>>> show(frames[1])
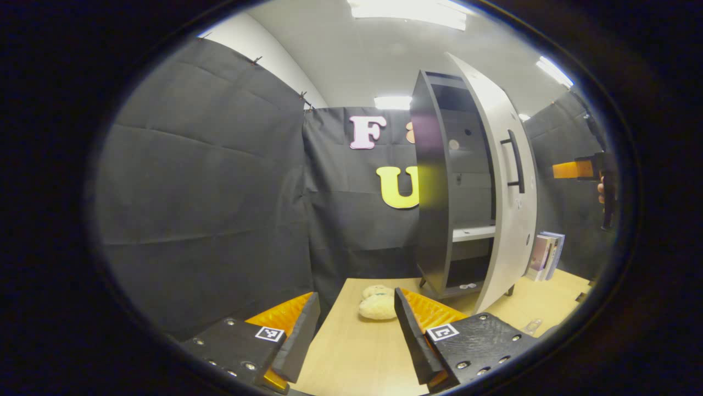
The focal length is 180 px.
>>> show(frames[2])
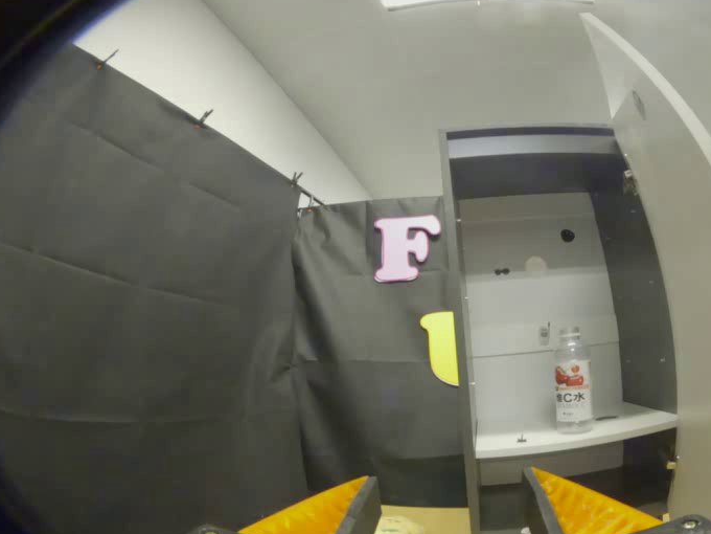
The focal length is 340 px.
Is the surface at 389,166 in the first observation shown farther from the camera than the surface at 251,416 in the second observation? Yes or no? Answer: Yes
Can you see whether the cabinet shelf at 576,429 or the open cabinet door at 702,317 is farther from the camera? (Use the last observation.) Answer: The cabinet shelf
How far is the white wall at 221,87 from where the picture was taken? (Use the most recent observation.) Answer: Approximately 155.5 centimeters
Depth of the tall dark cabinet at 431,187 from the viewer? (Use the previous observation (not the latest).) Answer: Approximately 55.1 centimeters
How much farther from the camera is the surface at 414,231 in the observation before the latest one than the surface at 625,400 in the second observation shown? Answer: 55.8 centimeters
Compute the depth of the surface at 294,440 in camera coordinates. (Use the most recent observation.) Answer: Approximately 105.5 centimeters
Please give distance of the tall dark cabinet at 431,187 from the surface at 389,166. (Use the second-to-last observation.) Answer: Approximately 63.0 centimeters
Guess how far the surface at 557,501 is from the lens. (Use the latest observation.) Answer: Approximately 7.9 centimeters
